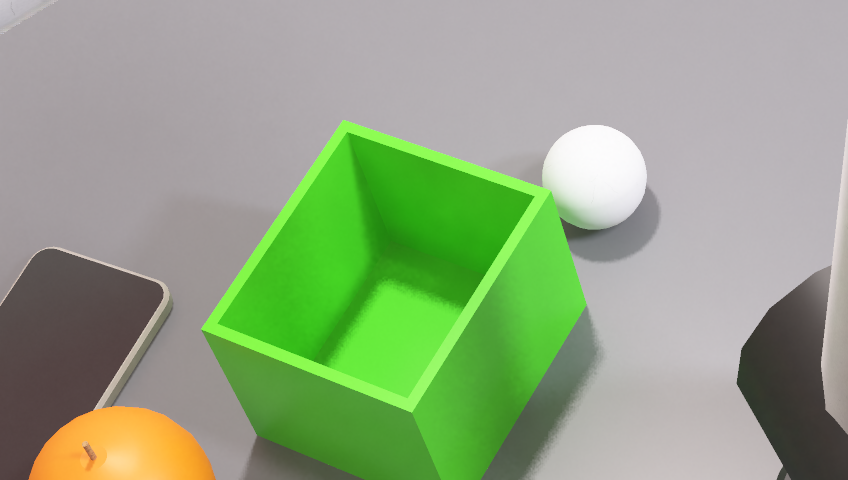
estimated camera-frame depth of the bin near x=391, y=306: 110 centimetres
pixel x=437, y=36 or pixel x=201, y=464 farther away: pixel x=437, y=36
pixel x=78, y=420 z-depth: 102 centimetres
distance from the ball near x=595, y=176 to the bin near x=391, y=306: 10 centimetres
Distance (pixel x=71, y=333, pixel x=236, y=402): 8 centimetres
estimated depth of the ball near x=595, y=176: 107 centimetres
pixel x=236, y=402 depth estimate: 109 centimetres
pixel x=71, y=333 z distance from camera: 112 centimetres
